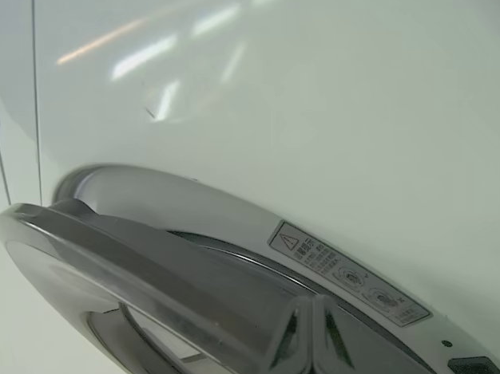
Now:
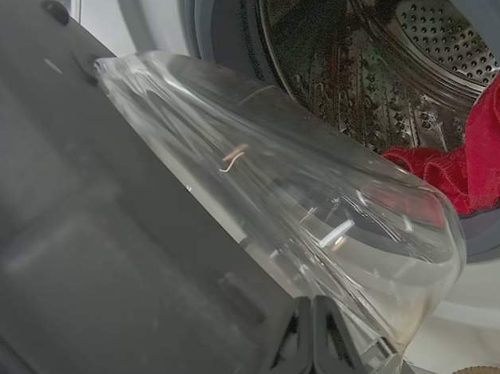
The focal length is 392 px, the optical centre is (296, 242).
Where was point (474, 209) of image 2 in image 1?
out of view
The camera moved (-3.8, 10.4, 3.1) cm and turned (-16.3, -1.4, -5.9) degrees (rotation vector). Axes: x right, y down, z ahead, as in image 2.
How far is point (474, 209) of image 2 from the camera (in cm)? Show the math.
Match in image 1: out of view, so can't triangulate
Estimated depth ~ 37.5 cm
